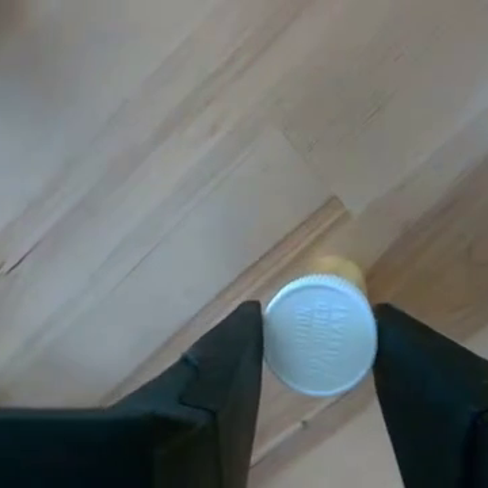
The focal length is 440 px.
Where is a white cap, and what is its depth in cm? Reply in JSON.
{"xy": [321, 324], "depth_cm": 9.8}
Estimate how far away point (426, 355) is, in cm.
7.6
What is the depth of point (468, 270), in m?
0.157
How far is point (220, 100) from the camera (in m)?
0.165
